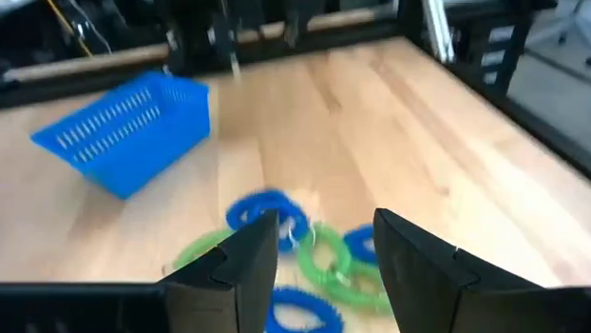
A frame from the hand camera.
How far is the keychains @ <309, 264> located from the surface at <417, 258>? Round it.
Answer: Approximately 16cm.
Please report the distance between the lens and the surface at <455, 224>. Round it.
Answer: Approximately 25cm.
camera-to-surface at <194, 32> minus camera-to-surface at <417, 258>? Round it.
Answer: Approximately 41cm.
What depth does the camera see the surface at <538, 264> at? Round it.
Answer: Approximately 21cm.
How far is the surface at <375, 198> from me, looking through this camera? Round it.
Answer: Approximately 28cm.
